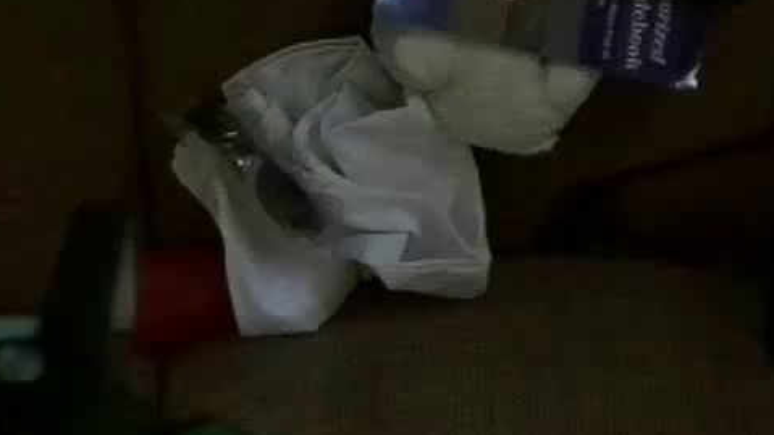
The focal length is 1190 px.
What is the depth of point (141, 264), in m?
0.917
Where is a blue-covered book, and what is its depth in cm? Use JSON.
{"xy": [598, 21], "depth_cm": 79.3}
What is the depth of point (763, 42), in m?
0.815
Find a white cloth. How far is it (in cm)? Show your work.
Position in the image: (390, 180)
Opposite edges: (299, 46), (349, 290)
Size in pixels = sqrt((349 - 299)^2 + (290 - 46)^2) = 249 px
True size: about 18.1 cm
Depth = focal length * true size / size in pixels = 1190 * 18.1 / 249 = 86.5 cm
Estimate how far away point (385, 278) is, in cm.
82.4
